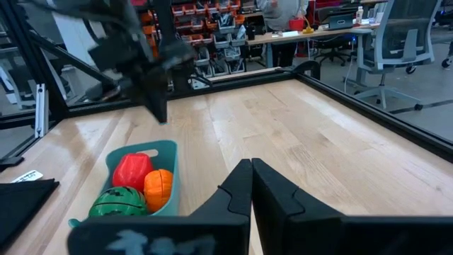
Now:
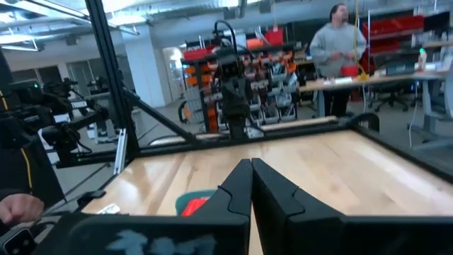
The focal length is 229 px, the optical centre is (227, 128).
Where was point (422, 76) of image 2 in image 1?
[358, 30]
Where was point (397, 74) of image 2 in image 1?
[338, 28]
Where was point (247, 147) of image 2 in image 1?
[192, 100]
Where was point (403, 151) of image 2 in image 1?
[339, 95]
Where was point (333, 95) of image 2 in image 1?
[280, 51]
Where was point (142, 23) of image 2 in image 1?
out of view
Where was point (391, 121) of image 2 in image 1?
[330, 74]
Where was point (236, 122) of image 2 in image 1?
[179, 73]
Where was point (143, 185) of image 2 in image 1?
[73, 146]
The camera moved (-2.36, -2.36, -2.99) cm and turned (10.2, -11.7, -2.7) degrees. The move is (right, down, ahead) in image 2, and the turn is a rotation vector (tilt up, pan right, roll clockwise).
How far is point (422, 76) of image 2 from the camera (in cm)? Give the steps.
Match in image 1: (358, 30)
Lens distortion: small
Corrected for the turn = (358, 30) rotated by (-10.2, 11.7, 2.7) degrees = (423, 72)
Shift in y = 72 - 76 = -4 px, too small to triangulate
Estimated depth ≈ 187.4 cm
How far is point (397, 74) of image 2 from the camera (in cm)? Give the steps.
Match in image 1: (338, 28)
Lens distortion: small
Corrected for the turn = (338, 28) rotated by (-10.2, 11.7, 2.7) degrees = (398, 71)
Shift in y = 71 - 74 = -3 px, too small to triangulate
Estimated depth ≈ 212.2 cm
